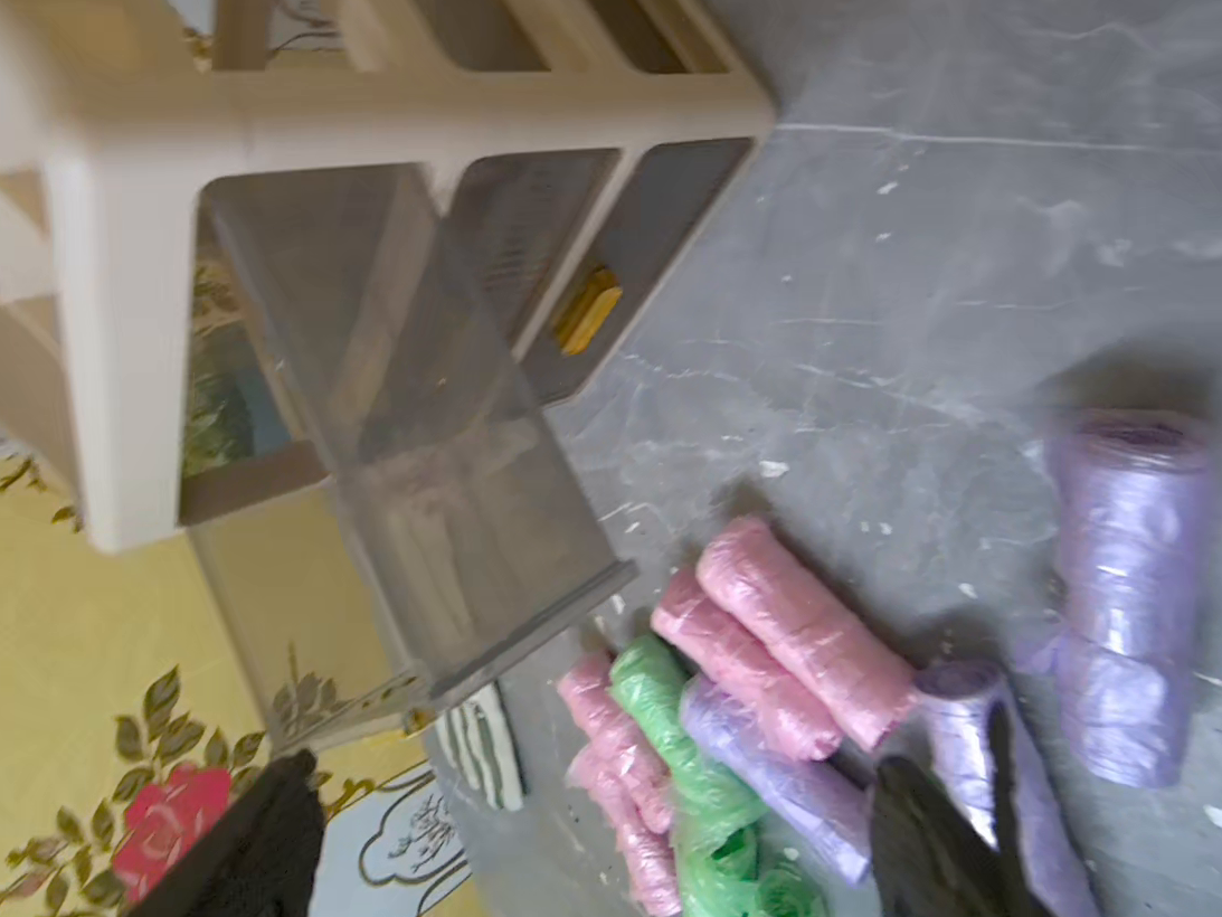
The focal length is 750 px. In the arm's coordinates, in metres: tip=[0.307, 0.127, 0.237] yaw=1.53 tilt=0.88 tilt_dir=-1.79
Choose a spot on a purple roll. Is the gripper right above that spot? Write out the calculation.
Purple roll: pixel (1128, 459)
Spot straight below the gripper: (1157, 383)
Gap right in the image: about 0.005 m, after correcting for the viewing angle (in raw pixels, the point is left of the landing spot)
Gap up in the image: about -0.013 m
Image right, in the arm's axes = (cos(yaw), sin(yaw)) = (cos(1.53), sin(1.53)) = (0.041, 0.999)
Image up, in the arm's axes = (-sin(yaw), cos(yaw)) = (-0.999, 0.041)
Move = gap right * image right + gap up * image up = 0.005 * (0.041, 0.999) + (-0.013) * (-0.999, 0.041) = (0.013, 0.004) m
New position = tip + move = (0.307, 0.127) + (0.013, 0.004) = (0.320, 0.131) m
Length of the move = sqrt(0.013^2 + 0.004^2) = 0.014 m
Lined up (within 0.02 m)? 0.014 < 0.02, so yes
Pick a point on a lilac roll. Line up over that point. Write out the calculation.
Lilac roll: pixel (957, 687)
Spot straight below the gripper: (1157, 383)
Gap right in the image: about -0.033 m
Gap up in the image: about -0.118 m
Image right, in the arm's axes = (cos(yaw), sin(yaw)) = (cos(1.53), sin(1.53)) = (0.041, 0.999)
Image up, in the arm's axes = (-sin(yaw), cos(yaw)) = (-0.999, 0.041)
Move = gap right * image right + gap up * image up = -0.033 * (0.041, 0.999) + (-0.118) * (-0.999, 0.041) = (0.117, -0.038) m
New position = tip + move = (0.307, 0.127) + (0.117, -0.038) = (0.424, 0.089) m
Length of the move = sqrt(0.117^2 + (-0.038)^2) = 0.123 m
Lined up to begin with (within 0.02 m)? 0.123 >= 0.02, so no
